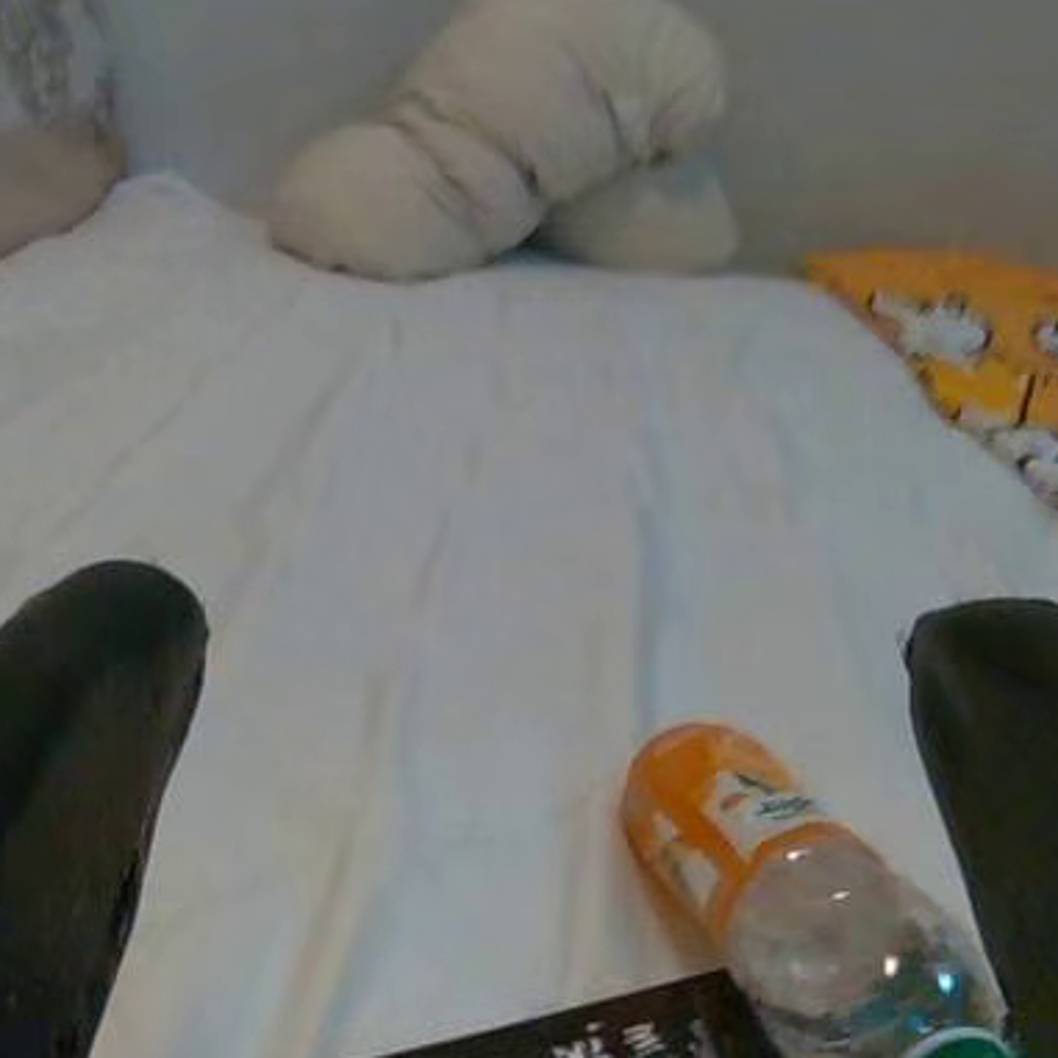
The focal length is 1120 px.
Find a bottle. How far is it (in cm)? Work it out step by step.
Location: (859, 976)
Opposite edges: (769, 1034), (941, 911)
Apparent size = √((941 − 769)² + (1034 − 911)²) = 211 px
Physical size ≈ 5.8 cm
Distance = focal length × physical size / apparent size = 1120 × 5.8 / 211 = 30.8 cm
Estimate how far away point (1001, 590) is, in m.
0.590
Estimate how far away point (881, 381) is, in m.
0.884
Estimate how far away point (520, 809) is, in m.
0.397
